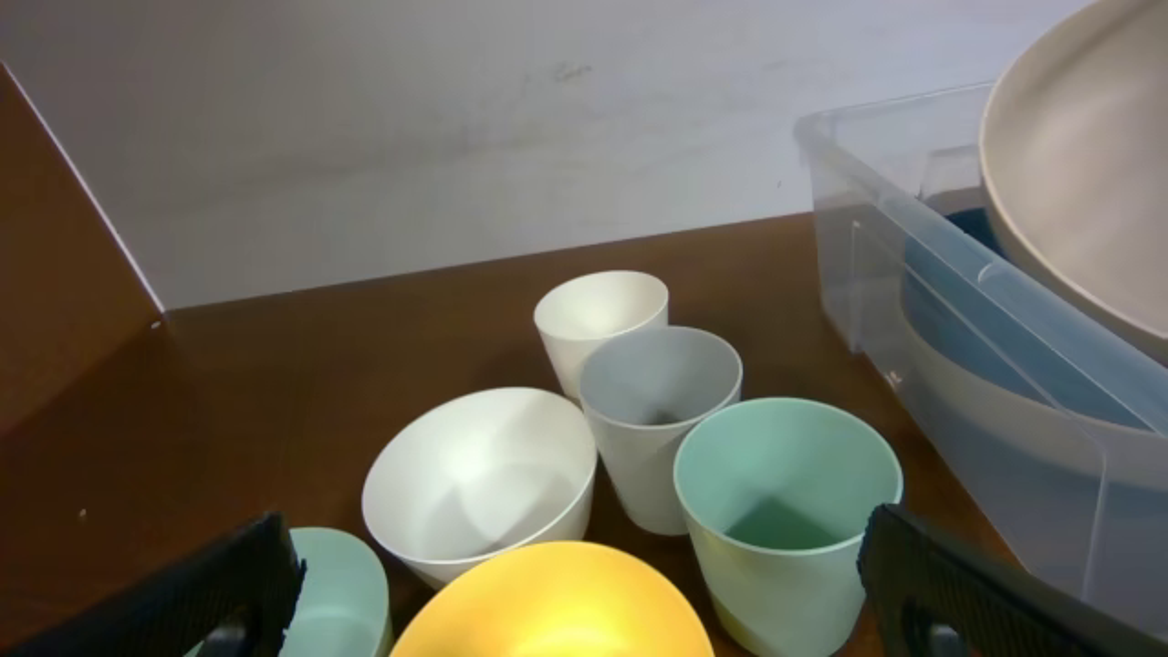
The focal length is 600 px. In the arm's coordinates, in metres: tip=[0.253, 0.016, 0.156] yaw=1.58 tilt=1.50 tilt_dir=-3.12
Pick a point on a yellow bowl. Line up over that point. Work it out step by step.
Yellow bowl: at (561, 599)
Spot straight below the gripper: below the image
Offset right in the image ~ -0.034 m
Offset up in the image ~ 0.089 m
Image right, in the arm's axes = (cos(yaw), sin(yaw)) = (cos(1.58), sin(1.58)) = (-0.009, 1.000)
Image up, in the arm's axes = (-sin(yaw), cos(yaw)) = (-1.000, -0.009)
Move = offset right * image right + offset up * image up = -0.034 * (-0.009, 1.000) + 0.089 * (-1.000, -0.009) = (-0.089, -0.035) m
Target = tip + move = (0.253, 0.016) + (-0.089, -0.035) = (0.164, -0.019) m
Length of the move = sqrt((-0.089)**2 + (-0.035)**2) = 0.096 m
Lined up to begin with (within 0.02 m)? 0.096 >= 0.02, so no
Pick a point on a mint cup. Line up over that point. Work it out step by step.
Mint cup: at (785, 468)
Spot straight below the gripper: below the image
Offset right in the image ~ 0.067 m
Offset up in the image ~ 0.124 m
Image right, in the arm's axes = (cos(yaw), sin(yaw)) = (cos(1.58), sin(1.58)) = (-0.009, 1.000)
Image up, in the arm's axes = (-sin(yaw), cos(yaw)) = (-1.000, -0.009)
Move = offset right * image right + offset up * image up = 0.067 * (-0.009, 1.000) + 0.124 * (-1.000, -0.009) = (-0.125, 0.066) m
Target = tip + move = (0.253, 0.016) + (-0.125, 0.066) = (0.128, 0.082) m
Length of the move = sqrt((-0.125)**2 + 0.066**2) = 0.141 m
Lined up to begin with (within 0.02 m)? 0.141 >= 0.02, so no
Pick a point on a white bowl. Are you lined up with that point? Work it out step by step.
White bowl: at (480, 477)
Spot straight below the gripper: below the image
Offset right in the image ~ -0.092 m
Offset up in the image ~ 0.196 m
Image right, in the arm's axes = (cos(yaw), sin(yaw)) = (cos(1.58), sin(1.58)) = (-0.009, 1.000)
Image up, in the arm's axes = (-sin(yaw), cos(yaw)) = (-1.000, -0.009)
Move = offset right * image right + offset up * image up = -0.092 * (-0.009, 1.000) + 0.196 * (-1.000, -0.009) = (-0.195, -0.094) m
Target = tip + move = (0.253, 0.016) + (-0.195, -0.094) = (0.058, -0.078) m
Length of the move = sqrt((-0.195)**2 + (-0.094)**2) = 0.216 m
Lined up (within 0.02 m)? 0.216 >= 0.02, so no
